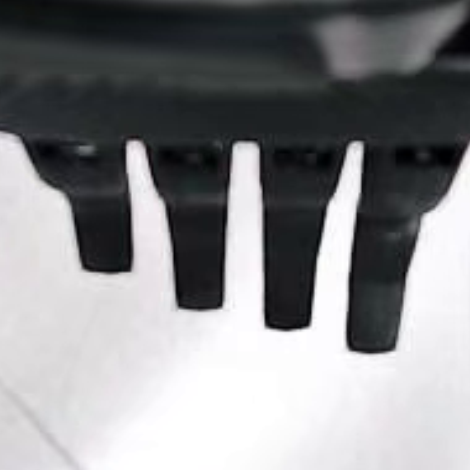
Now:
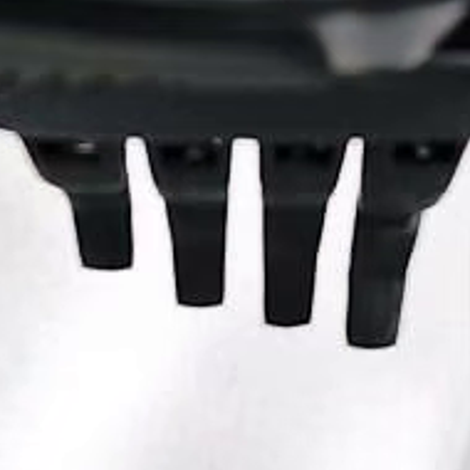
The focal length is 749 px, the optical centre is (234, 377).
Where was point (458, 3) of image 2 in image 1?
on the gripper
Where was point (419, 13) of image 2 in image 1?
on the gripper
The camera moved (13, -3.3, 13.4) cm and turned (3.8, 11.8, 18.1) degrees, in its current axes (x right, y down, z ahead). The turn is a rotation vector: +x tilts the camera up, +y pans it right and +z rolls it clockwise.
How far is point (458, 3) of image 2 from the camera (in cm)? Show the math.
Match in image 1: it moves with the camera, so can't triangulate
Depth ~ 5.4 cm
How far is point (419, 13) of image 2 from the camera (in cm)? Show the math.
Match in image 1: it moves with the camera, so can't triangulate
Depth ~ 5.5 cm
